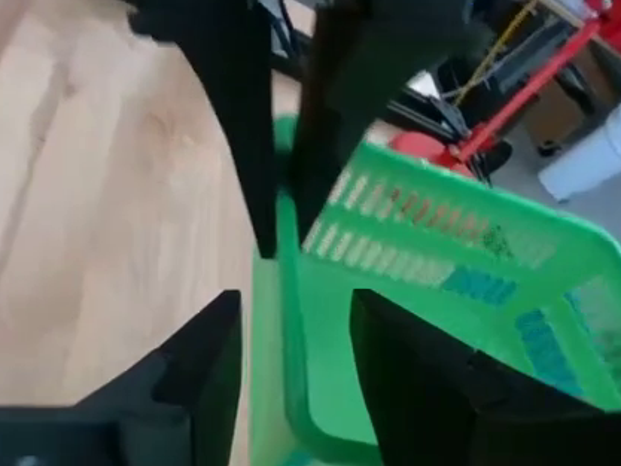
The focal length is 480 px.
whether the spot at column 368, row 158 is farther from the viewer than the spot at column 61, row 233 No
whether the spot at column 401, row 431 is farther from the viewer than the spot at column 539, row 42 No
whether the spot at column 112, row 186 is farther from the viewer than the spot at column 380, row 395 Yes
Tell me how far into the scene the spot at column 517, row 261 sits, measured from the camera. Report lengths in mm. 212
